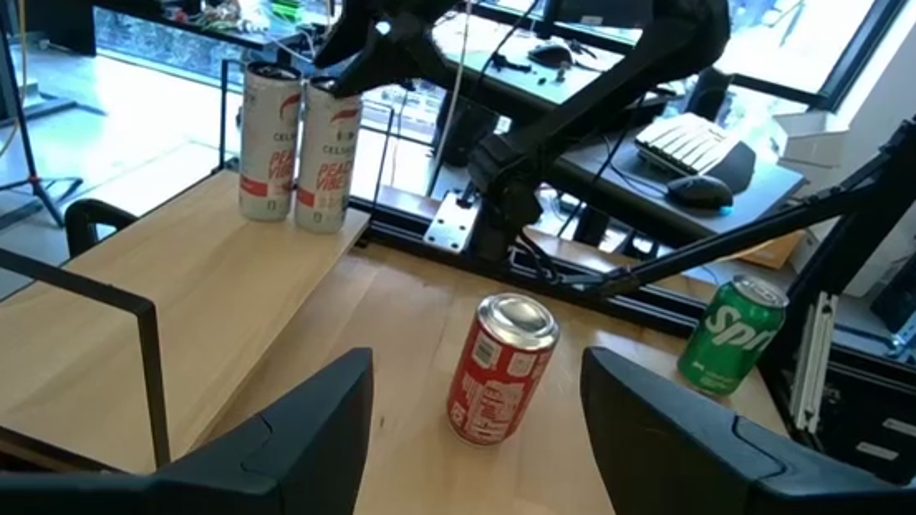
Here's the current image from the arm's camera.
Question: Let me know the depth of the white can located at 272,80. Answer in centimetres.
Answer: Its depth is about 51.2 cm.

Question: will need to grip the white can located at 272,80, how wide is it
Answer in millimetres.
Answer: Probably around 53 mm.

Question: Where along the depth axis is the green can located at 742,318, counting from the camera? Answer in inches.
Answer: It's 20.6 in away.

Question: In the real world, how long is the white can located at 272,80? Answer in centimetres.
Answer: I'd put the white can located at 272,80 at 16.1 cm.

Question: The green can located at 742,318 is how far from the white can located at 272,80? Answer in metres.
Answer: 0.512 m or so.

